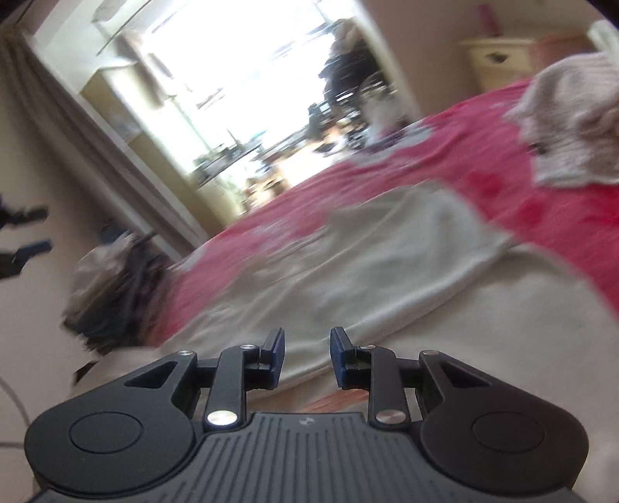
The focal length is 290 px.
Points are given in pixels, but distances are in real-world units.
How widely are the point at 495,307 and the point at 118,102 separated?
223.9 cm

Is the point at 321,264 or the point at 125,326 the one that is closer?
the point at 321,264

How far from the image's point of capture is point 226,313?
1.514ft

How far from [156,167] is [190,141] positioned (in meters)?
0.549

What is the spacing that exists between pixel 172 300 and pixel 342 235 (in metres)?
0.438

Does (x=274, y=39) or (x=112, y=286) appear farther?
(x=274, y=39)

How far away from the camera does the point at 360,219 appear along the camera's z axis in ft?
1.417

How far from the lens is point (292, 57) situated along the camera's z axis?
245.4 cm

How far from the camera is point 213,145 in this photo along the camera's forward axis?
2389 millimetres

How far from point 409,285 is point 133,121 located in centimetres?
205.7

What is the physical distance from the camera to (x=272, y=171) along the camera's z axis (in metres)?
2.624

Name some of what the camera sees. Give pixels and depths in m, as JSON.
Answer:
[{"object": "cream dresser", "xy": [498, 62], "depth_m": 0.813}]

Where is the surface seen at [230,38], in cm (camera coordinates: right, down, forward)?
(-83.6, -240.7, 226.9)

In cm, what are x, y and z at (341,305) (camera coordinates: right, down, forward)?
(3.7, 4.4, 33.6)

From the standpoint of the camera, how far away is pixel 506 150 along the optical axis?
0.369 m

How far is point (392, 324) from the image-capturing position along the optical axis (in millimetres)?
275

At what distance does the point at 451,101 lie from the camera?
1250mm

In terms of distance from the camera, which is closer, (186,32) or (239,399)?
(239,399)
